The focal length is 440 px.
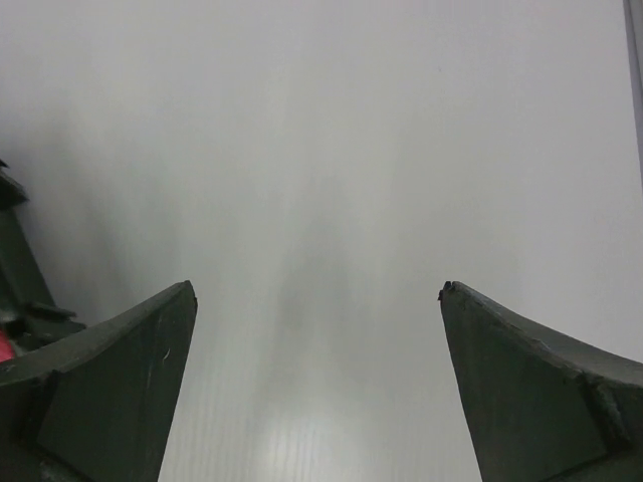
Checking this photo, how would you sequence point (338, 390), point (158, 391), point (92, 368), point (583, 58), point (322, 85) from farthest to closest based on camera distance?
point (583, 58), point (322, 85), point (338, 390), point (158, 391), point (92, 368)

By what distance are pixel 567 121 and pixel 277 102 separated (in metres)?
0.231

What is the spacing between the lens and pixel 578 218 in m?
0.323

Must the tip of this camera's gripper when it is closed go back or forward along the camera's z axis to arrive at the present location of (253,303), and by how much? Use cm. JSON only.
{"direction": "forward", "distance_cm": 11.3}

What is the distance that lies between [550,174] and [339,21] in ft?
0.646

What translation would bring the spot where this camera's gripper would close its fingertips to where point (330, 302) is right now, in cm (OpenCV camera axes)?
(0.7, 2.1, 12.2)

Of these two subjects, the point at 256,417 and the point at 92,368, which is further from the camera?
the point at 256,417

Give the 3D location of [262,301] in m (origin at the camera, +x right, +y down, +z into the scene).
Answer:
(-0.036, 0.037, 0.264)

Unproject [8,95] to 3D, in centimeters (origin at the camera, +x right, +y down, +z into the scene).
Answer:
(-19.2, -8.9, 26.5)

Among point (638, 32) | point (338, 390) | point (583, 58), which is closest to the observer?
point (338, 390)

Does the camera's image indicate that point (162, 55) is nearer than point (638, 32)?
Yes

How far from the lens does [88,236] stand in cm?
25.4

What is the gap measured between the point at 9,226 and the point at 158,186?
0.080 metres

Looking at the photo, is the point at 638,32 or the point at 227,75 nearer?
the point at 227,75

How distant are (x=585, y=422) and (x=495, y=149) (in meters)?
0.288

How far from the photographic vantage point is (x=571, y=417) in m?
0.072

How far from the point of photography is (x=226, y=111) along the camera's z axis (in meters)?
0.290

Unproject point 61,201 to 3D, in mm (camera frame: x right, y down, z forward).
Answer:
(-154, -23, 256)

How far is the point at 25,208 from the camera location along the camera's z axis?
251mm

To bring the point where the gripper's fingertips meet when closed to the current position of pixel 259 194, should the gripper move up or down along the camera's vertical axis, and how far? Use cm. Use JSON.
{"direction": "up", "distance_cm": 4.7}

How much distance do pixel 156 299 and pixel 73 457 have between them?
5.1 cm

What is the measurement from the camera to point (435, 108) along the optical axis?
32.3 cm

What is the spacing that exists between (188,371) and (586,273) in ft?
0.919

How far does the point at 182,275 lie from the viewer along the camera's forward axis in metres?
0.258

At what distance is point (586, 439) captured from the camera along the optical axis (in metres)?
0.068

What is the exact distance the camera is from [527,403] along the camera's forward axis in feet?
0.287

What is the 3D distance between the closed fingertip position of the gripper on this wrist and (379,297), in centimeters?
13.6
